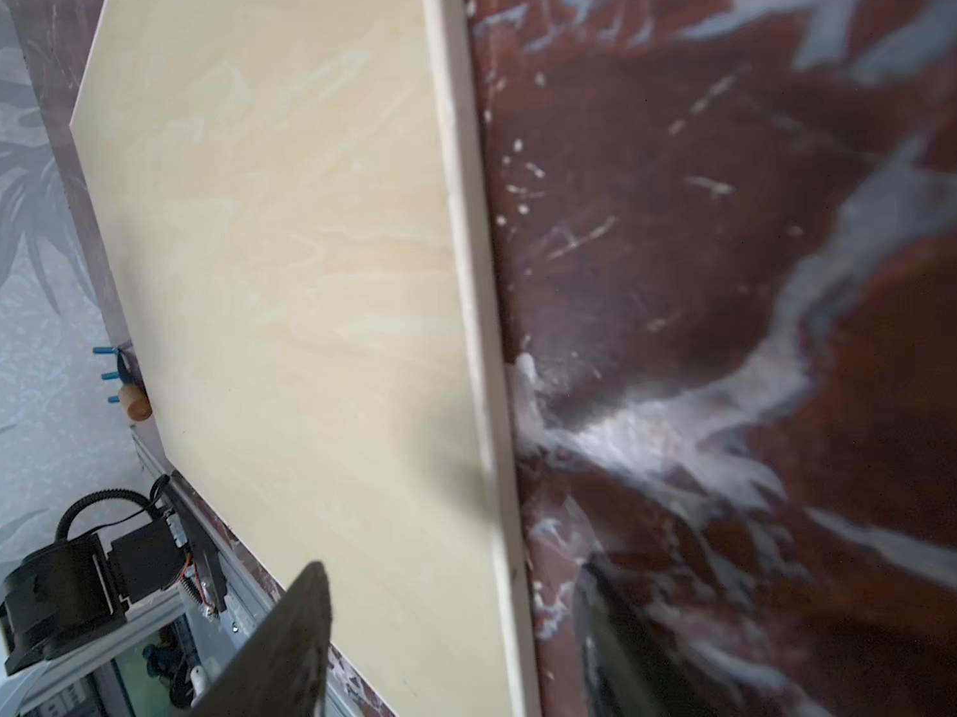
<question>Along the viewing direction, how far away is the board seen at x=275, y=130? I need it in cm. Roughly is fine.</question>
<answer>13</answer>
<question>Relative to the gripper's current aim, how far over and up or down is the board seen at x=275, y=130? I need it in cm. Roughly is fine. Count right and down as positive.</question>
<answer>(-5, -8)</answer>
